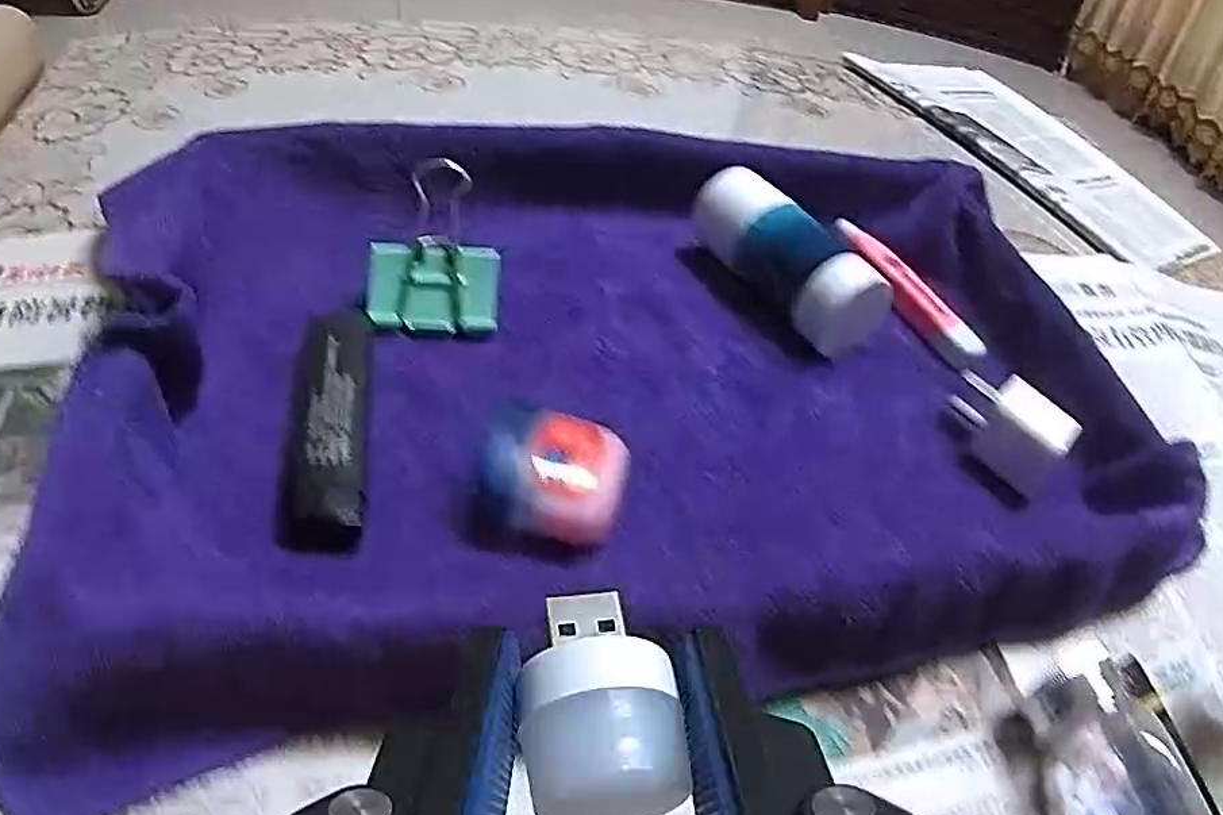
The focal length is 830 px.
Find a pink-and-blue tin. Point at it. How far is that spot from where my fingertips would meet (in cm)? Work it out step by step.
Where the fingertips would meet: at (594, 658), depth: about 13.1 cm
Pink-and-blue tin: at (554, 469), depth: about 20.8 cm
Forward = object depth - fingertip depth = 20.8 - 13.1 = 7.7 cm
Right of the fingertips: about -1.0 cm
Down from the fingertips: about -2.8 cm
Straight-line distance = sqrt(forward^2 + right^2 + down^2) = sqrt(7.7^2 + (-1.0)^2 + (-2.8)^2) = 8.3 cm
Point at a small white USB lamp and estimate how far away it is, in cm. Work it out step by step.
Position in the image: (602, 718)
Edges: (519, 721), (680, 701)
Size in pixels = sqrt((680 - 519)^2 + (721 - 701)^2) = 162 px
Physical size: about 2.1 cm
Depth = focal length * physical size / size in pixels = 830 * 2.1 / 162 = 10.8 cm
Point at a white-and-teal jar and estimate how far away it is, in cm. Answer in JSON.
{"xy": [792, 257], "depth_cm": 27.9}
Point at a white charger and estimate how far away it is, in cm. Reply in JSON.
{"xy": [1015, 433], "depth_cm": 25.1}
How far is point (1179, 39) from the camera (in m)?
1.936
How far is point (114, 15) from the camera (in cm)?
146.1
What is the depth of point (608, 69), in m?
0.453
